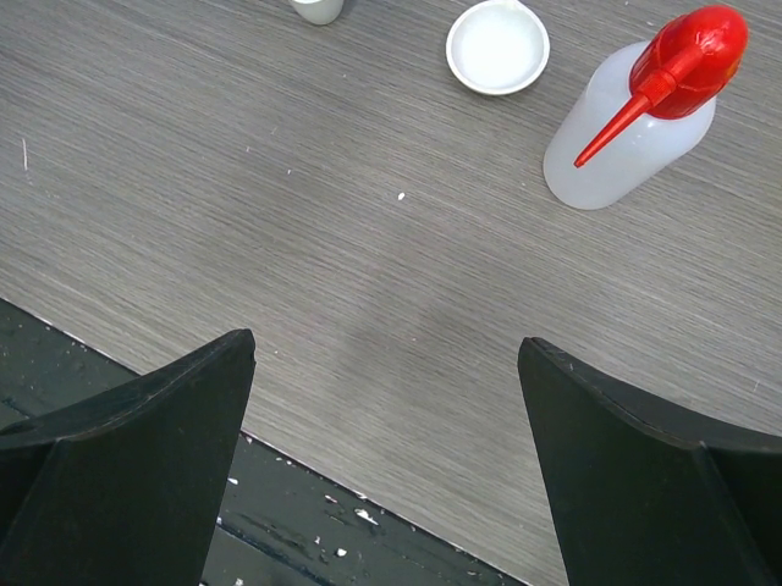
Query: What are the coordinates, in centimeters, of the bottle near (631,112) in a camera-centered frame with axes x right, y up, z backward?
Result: [9.0, 6.8, -18.0]
